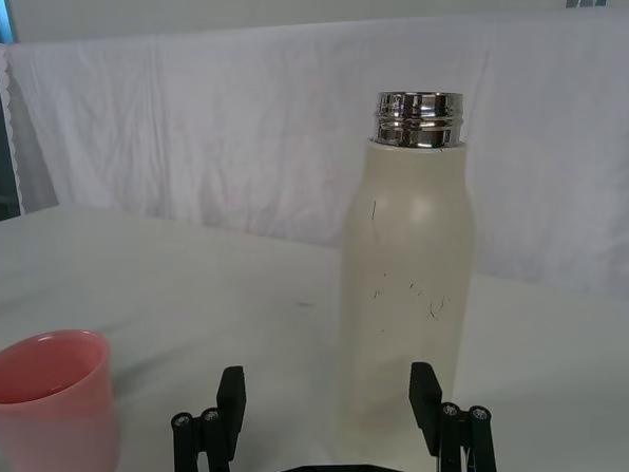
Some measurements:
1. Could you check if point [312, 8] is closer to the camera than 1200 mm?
Yes.
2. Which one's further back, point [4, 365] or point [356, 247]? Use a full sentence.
Between point [356, 247] and point [4, 365], the one that lies farther from the camera is point [4, 365].
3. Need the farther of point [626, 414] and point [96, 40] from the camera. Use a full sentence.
Of the pair point [626, 414] and point [96, 40], the one farther out is point [96, 40].
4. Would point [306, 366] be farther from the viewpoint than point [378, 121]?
Yes.
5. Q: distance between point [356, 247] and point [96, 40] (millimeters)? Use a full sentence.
Point [356, 247] and point [96, 40] are 780 mm apart.
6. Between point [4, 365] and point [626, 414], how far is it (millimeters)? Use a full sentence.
The distance from point [626, 414] to point [4, 365] is 423 mm.
